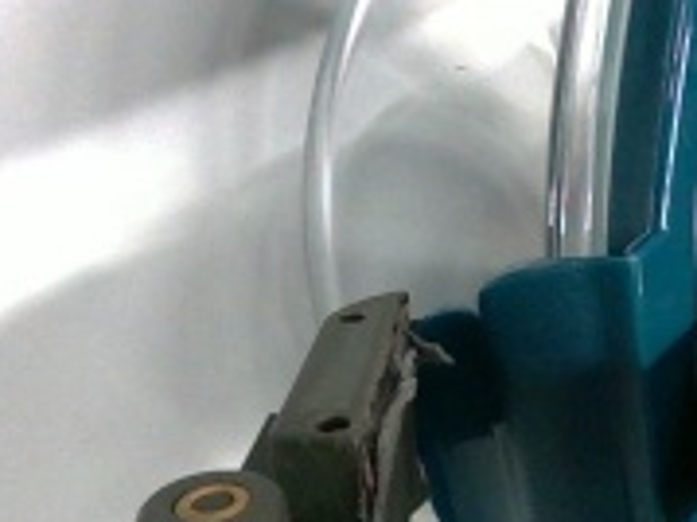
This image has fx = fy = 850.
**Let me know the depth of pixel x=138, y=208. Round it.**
15 cm

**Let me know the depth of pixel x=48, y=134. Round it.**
15 cm

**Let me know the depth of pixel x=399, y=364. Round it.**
9 cm

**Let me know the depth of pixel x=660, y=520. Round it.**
9 cm

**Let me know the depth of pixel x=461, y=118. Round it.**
22 cm

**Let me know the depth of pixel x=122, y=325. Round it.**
15 cm

